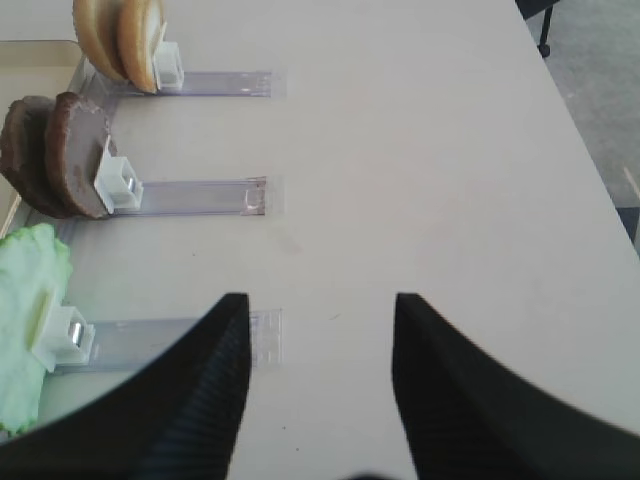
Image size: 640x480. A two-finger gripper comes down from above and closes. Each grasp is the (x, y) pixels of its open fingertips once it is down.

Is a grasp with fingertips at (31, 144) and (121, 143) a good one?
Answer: Yes

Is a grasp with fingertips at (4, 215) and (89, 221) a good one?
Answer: No

